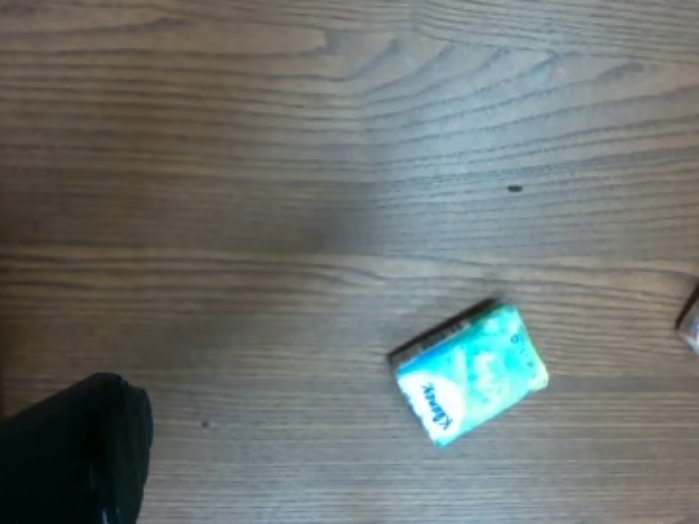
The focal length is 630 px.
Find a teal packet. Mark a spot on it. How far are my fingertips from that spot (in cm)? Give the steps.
Where the fingertips would meet: pixel (436, 413), depth ≈ 9.5 cm
Teal packet: pixel (470, 369), depth ≈ 34.1 cm
Ahead = object depth - fingertip depth = 34.1 - 9.5 = 24.6 cm
Right of the fingertips ≈ 1.6 cm
Down from the fingertips ≈ 6.3 cm
Distance = √(ahead² + right² + down²) = √(24.6² + 1.6² + 6.3²) = 25.4 cm
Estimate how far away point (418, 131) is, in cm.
35.8
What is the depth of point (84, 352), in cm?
33.4
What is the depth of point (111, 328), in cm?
33.5
